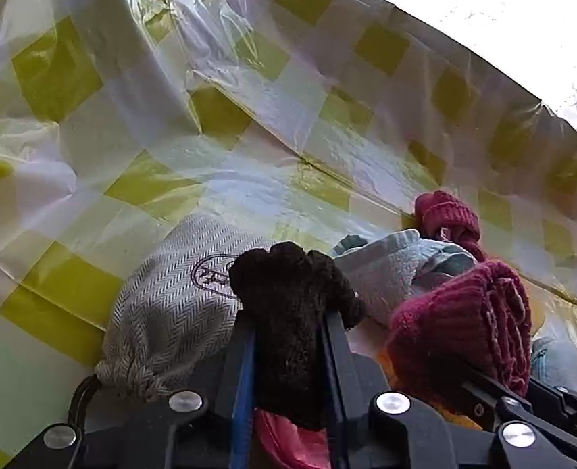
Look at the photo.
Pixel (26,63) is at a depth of 19.0 cm.
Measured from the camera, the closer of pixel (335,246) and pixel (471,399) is pixel (471,399).
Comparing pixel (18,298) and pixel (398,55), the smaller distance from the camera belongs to pixel (18,298).
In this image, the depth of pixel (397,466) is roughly 6.8 cm.
